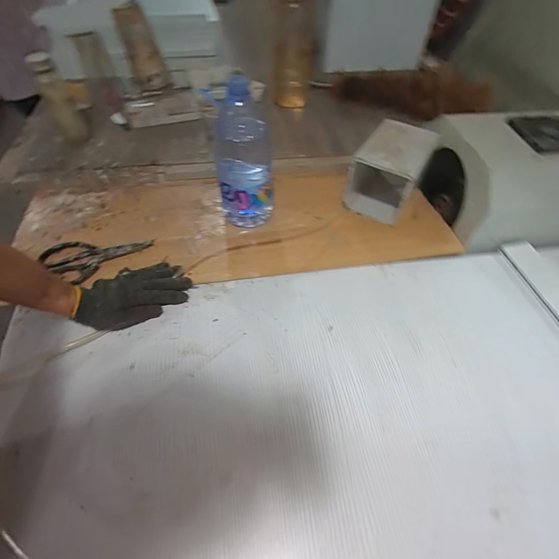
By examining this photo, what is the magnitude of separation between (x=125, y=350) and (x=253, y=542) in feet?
1.051

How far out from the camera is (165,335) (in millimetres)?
512

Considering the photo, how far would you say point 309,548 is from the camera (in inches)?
13.81

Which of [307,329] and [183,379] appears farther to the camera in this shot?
[307,329]

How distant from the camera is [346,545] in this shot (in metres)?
0.350

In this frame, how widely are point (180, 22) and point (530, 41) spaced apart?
1087 millimetres

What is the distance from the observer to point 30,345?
0.499 meters

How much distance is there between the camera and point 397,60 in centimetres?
117.9

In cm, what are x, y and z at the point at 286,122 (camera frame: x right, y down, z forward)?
(2.1, -39.5, 82.5)

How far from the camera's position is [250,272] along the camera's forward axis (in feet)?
1.915

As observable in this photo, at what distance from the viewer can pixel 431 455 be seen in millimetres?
410

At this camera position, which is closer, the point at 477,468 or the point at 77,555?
the point at 77,555

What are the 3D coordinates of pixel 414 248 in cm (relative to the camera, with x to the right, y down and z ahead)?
(27.0, -6.0, 62.6)

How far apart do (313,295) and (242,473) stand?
0.293 meters

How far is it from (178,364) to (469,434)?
17.00 inches

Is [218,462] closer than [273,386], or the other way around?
[218,462]

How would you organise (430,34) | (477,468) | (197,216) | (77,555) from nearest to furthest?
(77,555) < (477,468) < (197,216) < (430,34)

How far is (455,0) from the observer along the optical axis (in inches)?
39.29

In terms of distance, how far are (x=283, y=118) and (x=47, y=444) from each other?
2.685 ft

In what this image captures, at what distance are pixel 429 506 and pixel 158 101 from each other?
0.985m

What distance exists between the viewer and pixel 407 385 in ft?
1.533

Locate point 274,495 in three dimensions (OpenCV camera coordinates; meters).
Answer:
(-0.005, 0.271, 0.386)

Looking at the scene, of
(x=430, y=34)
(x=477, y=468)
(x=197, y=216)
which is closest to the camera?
(x=477, y=468)
